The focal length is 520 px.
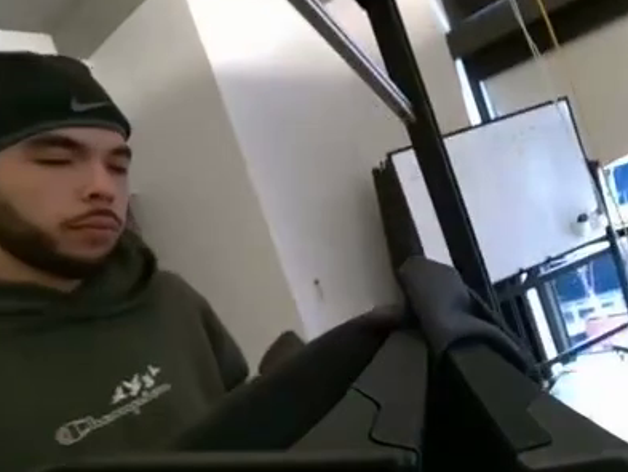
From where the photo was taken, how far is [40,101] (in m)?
0.517

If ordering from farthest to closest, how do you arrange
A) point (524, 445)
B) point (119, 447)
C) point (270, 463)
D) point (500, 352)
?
1. point (119, 447)
2. point (500, 352)
3. point (524, 445)
4. point (270, 463)

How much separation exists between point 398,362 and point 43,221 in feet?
1.705

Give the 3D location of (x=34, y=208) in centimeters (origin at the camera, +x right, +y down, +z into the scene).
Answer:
(-26.1, -2.5, 52.3)

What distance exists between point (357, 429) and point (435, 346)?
0.107 ft

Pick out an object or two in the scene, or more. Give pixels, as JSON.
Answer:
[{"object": "person", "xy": [37, 351]}]

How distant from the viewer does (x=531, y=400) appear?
0.067 metres

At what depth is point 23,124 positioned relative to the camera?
1.673 feet

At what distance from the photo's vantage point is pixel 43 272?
0.544 m

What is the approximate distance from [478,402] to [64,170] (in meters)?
0.536

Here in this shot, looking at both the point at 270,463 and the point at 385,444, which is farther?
the point at 385,444

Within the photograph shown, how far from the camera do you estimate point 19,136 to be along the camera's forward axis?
0.509 meters

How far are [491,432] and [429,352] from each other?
0.026m

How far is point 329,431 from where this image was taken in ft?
0.204

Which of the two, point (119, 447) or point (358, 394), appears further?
point (119, 447)

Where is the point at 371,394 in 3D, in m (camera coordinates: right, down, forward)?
(0.008, 0.022, 0.072)

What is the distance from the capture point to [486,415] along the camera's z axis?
2.54 inches

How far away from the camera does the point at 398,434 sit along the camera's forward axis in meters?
0.060
